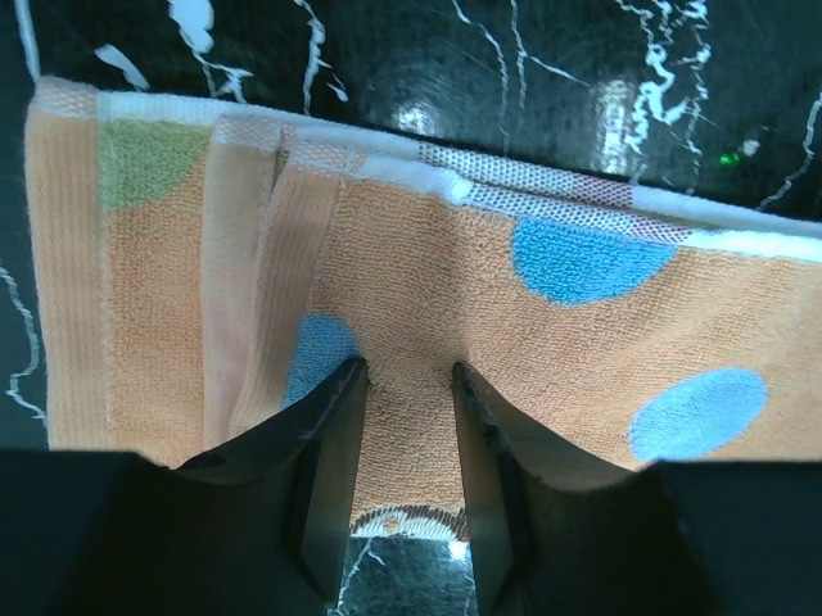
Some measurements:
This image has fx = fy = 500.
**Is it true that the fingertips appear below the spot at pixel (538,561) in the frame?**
No.

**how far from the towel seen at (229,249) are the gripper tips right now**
The towel seen at (229,249) is located 6.1 cm from the end effector's fingertips.

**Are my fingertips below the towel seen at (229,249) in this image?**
Yes.

